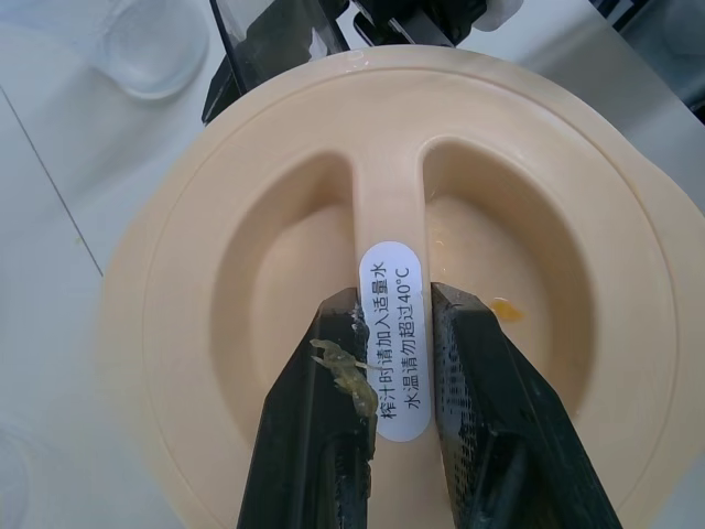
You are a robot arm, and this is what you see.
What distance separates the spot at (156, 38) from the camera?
31.7 cm, roughly.
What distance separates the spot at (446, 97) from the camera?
10.8 cm, roughly.
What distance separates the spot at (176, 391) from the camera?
9.9 cm, roughly.
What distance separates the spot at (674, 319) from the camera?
9.4 cm, roughly.
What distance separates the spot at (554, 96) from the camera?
10.7 cm, roughly.
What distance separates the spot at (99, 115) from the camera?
32.0 cm, roughly.
